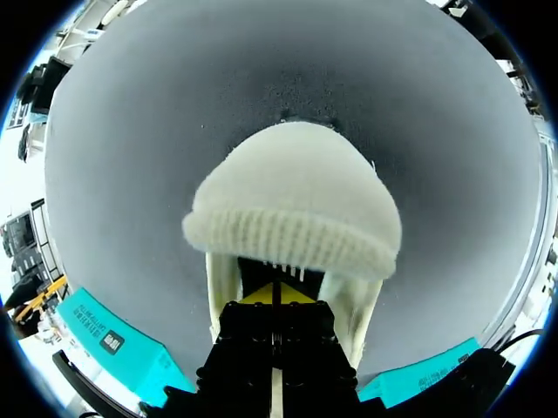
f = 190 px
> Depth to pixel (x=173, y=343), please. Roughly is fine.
23 cm
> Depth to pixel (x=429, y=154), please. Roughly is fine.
12 cm
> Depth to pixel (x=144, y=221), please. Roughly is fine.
17 cm
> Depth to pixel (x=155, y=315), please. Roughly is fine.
21 cm
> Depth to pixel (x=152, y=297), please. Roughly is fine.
20 cm
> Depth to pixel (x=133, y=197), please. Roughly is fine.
16 cm
